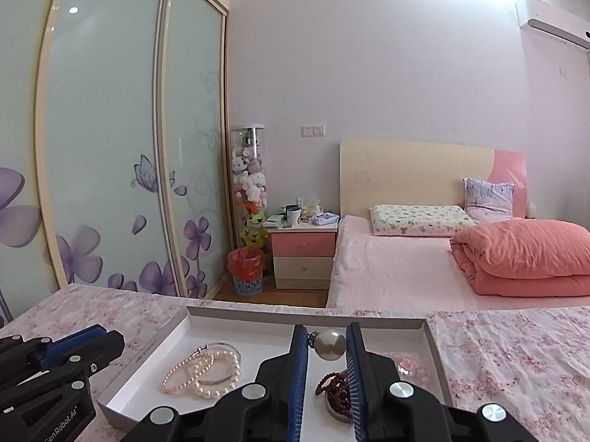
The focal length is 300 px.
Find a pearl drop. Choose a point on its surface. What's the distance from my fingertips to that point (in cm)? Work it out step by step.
Where the fingertips would meet: at (329, 340), depth: about 12.9 cm
Pearl drop: at (330, 343), depth: about 12.1 cm
Ahead = object depth - fingertip depth = 12.1 - 12.9 = -0.8 cm
Right of the fingertips: about 0.0 cm
Down from the fingertips: about -0.1 cm
Total distance = sqrt(ahead^2 + right^2 + down^2) = sqrt((-0.8)^2 + 0.0^2 + (-0.1)^2) = 0.8 cm
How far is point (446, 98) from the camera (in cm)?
193.2
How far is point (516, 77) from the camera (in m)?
1.777
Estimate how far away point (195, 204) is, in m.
1.812
